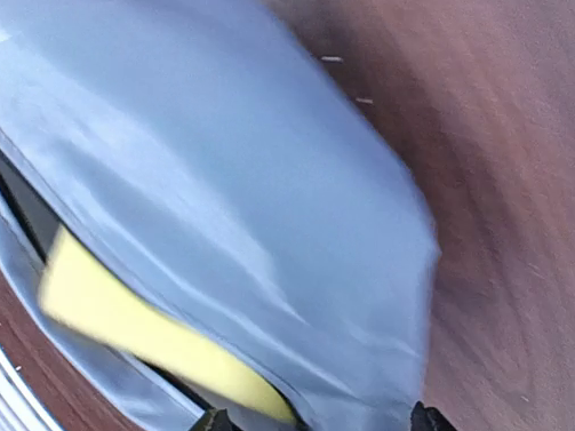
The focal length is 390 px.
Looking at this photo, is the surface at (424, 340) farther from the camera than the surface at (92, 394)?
No.
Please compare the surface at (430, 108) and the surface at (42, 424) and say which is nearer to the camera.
The surface at (430, 108).
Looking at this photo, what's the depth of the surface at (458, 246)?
15.9 centimetres.
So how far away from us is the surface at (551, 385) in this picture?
16.7 centimetres.
